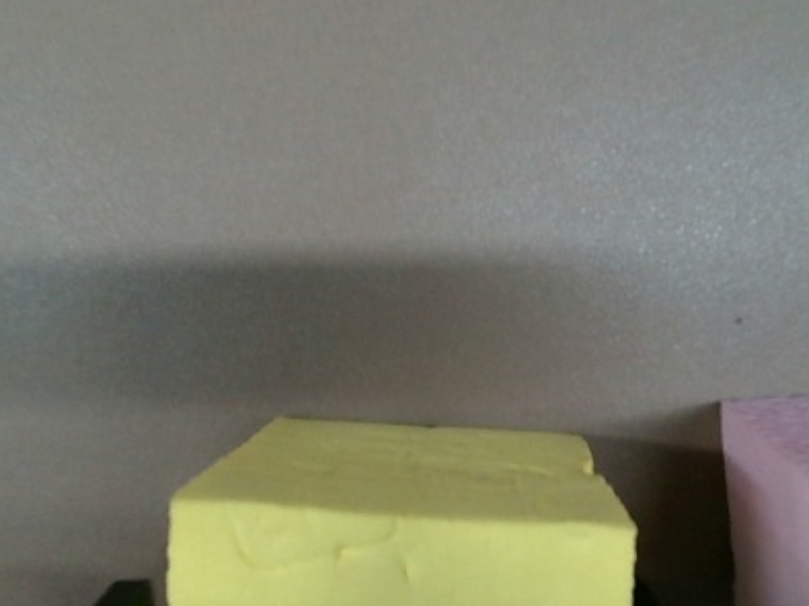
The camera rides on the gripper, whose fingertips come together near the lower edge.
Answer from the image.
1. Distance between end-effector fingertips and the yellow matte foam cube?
6.6 cm
